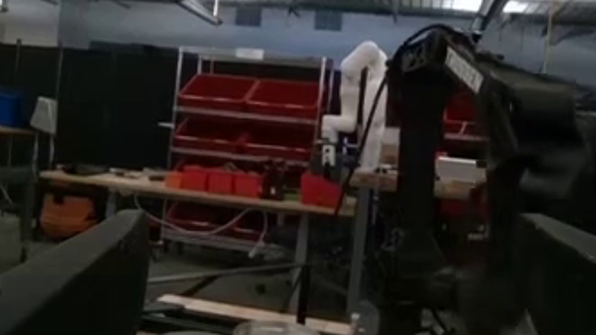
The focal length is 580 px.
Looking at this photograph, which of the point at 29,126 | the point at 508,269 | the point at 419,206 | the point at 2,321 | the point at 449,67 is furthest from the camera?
the point at 29,126

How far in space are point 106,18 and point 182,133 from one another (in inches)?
60.05

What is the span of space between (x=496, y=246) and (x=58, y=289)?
49.3cm

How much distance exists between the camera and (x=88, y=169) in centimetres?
382.2

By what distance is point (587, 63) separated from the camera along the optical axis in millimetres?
5017

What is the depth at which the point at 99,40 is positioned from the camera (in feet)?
17.45

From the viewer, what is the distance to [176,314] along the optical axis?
2.861 feet

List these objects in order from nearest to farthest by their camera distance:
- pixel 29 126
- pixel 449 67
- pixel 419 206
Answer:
1. pixel 449 67
2. pixel 419 206
3. pixel 29 126

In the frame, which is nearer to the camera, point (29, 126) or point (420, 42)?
point (420, 42)

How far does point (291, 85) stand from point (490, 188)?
414.5 centimetres

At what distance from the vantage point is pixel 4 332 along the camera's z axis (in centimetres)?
6.1

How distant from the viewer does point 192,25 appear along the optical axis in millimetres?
5325

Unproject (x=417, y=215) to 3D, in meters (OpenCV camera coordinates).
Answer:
(0.152, 0.061, 0.748)

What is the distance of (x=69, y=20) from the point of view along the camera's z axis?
5325mm

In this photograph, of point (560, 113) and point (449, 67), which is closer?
point (560, 113)

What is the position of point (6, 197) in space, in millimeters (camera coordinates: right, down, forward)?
(-2096, 216, 4150)

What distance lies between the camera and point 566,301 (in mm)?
94

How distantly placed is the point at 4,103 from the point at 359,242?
2.47 m

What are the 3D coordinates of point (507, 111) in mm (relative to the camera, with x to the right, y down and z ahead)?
(184, -50, 512)

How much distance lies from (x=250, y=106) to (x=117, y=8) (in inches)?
70.87

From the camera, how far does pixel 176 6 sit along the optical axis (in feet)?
17.45

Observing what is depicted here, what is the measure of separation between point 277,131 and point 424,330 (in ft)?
12.60

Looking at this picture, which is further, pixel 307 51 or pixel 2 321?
pixel 307 51
